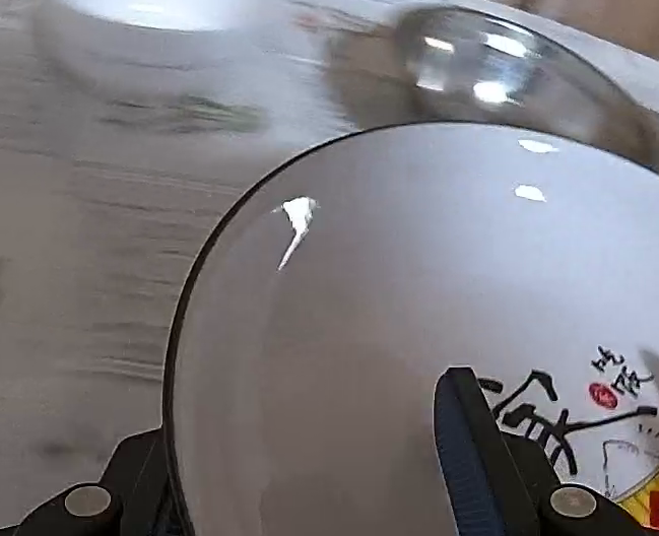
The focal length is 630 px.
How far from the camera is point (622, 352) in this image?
0.543 ft

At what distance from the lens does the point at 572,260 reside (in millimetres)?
173

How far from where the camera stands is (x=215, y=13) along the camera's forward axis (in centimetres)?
30.7

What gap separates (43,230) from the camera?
0.715 ft

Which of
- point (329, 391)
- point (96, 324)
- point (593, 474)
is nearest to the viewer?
point (329, 391)

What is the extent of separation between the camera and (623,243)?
6.84 inches

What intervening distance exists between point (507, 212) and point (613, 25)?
82.6cm

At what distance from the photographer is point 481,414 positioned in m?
0.101

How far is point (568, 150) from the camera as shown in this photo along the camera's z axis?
17.3 centimetres

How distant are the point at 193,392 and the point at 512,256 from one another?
10.6 cm

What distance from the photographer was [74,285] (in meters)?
0.208

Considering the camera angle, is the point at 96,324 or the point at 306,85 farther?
the point at 306,85

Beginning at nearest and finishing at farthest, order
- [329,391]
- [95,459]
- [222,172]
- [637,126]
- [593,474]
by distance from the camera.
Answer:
[329,391], [593,474], [95,459], [222,172], [637,126]

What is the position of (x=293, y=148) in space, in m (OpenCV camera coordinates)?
(-0.017, -0.056, 0.292)

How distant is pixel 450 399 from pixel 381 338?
0.122ft

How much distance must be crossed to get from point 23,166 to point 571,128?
29.9 centimetres

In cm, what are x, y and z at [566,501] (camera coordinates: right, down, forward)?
(3.3, 3.3, 7.8)

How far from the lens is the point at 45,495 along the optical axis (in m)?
0.157

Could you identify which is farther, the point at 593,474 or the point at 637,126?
the point at 637,126

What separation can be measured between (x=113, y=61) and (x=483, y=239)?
17.3 centimetres

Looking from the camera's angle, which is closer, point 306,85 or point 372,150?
point 372,150

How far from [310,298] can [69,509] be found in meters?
0.070

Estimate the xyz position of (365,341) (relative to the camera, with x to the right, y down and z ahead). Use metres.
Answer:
(0.008, 0.017, 0.141)
